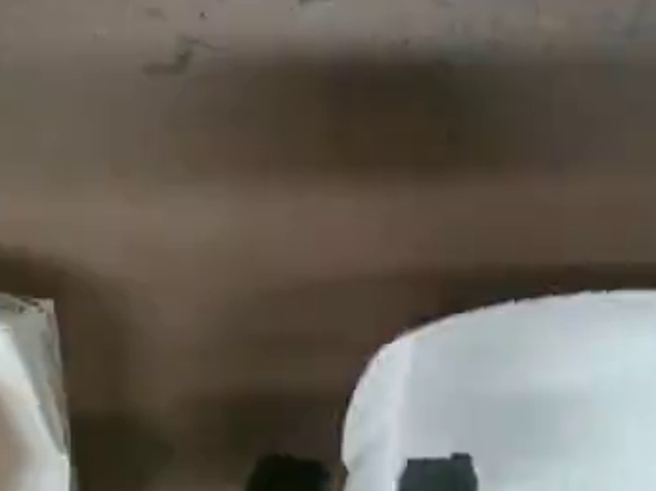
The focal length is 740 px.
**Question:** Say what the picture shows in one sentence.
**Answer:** The picture shows a close, blurry view of a plain surface with pale objects at the lower right and left edge, and dark gripper tips at the bottom.

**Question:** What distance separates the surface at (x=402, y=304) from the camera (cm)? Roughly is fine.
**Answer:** Close to 19 centimeters.

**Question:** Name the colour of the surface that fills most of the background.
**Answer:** Brown

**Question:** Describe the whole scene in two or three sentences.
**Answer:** A blurry, brownish surface with soft shadows fills most of the view. A large white object with a rounded corner is at the lower right, and part of another whitish, crinkled-looking object is at the left edge. Two dark shapes, likely the gripper's tips, poke in at the bottom.

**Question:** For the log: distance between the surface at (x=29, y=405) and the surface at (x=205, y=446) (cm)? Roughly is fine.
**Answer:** Around 5 centimeters.

